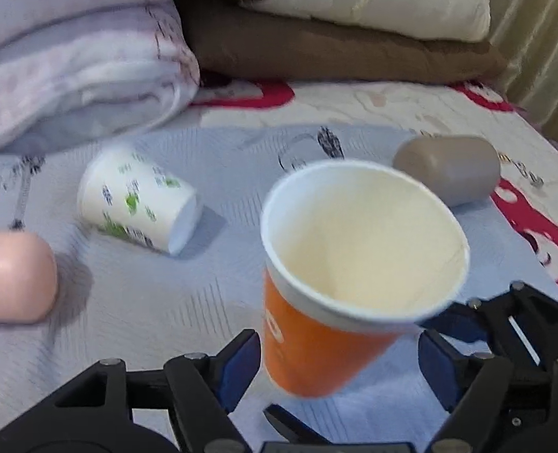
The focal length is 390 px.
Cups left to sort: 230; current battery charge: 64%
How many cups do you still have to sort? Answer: 230 cups
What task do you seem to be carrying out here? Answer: I seem to be grasping or handling a cup with my gripper.
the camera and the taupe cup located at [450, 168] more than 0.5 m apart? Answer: No
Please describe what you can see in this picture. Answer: A black gripper is around an orange cup with a pale interior, with a white and green cup and other rounded objects lying on a bluish-grey cloth, and more fabric behind them.
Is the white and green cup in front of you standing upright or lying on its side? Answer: The white and green cup is lying on its side.
